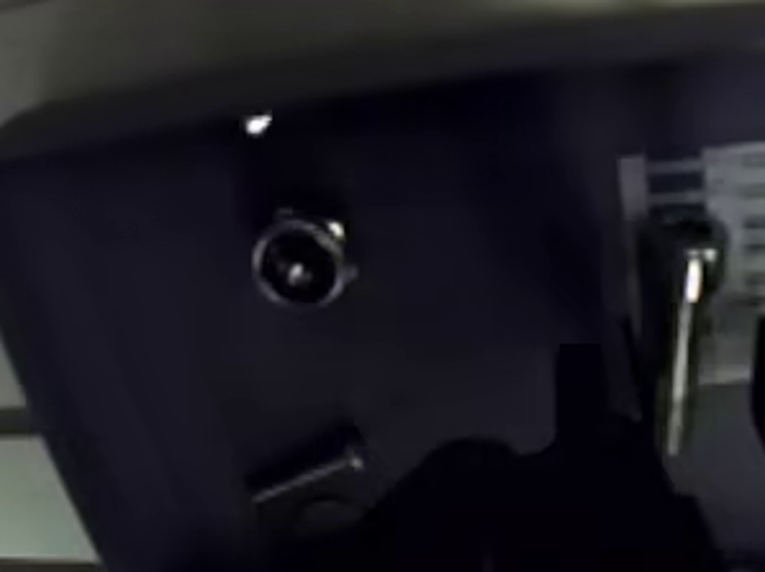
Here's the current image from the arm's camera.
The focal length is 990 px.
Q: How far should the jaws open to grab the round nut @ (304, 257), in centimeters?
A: 1.8
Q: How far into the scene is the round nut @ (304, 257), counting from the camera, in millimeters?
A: 178
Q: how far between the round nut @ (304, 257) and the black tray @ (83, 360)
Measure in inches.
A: 2.1
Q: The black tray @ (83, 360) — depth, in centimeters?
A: 18.5
